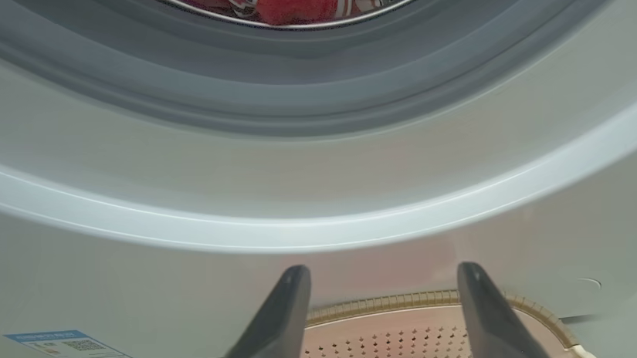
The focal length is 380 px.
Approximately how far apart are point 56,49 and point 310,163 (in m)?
0.115

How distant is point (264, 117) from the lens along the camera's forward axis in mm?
194

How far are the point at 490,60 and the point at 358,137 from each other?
71 millimetres

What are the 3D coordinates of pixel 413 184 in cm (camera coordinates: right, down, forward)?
(5.4, 0.3, 20.9)

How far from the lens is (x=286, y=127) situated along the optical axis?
19.6 centimetres

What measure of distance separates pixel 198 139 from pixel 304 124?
0.168ft

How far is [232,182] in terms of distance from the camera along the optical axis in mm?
213

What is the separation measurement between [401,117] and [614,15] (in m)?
0.098

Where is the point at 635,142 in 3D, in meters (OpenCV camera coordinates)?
(0.155, -0.020, 0.164)

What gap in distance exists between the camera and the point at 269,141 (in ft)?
0.644

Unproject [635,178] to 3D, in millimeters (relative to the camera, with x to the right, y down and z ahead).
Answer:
(170, -2, 178)

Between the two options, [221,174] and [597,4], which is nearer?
[597,4]

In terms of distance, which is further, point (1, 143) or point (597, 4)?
point (1, 143)

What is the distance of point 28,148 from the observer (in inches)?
7.78

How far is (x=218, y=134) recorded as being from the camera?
7.64 inches

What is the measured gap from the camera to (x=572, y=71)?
0.530ft

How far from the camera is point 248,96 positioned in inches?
7.44

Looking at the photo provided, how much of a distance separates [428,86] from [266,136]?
0.082 metres

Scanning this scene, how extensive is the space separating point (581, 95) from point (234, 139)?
168mm

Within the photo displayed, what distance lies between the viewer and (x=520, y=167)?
19.2 centimetres
